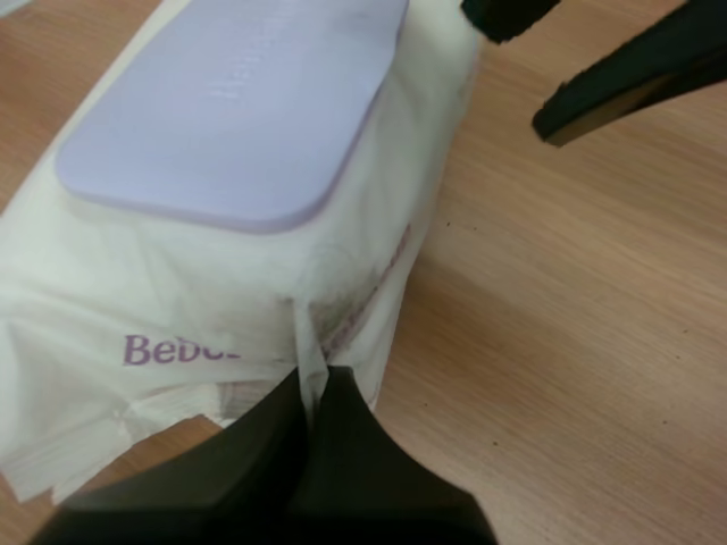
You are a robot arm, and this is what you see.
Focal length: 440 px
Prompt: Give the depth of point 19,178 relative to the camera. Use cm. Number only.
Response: 19.1

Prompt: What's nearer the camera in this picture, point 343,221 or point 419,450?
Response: point 343,221

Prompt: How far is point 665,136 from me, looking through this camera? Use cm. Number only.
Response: 23.1

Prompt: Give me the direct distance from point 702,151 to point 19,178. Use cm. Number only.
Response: 32.9

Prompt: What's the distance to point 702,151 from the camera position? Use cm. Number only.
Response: 22.7

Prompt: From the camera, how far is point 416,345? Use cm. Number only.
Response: 17.0

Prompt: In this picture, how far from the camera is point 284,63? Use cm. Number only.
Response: 11.6

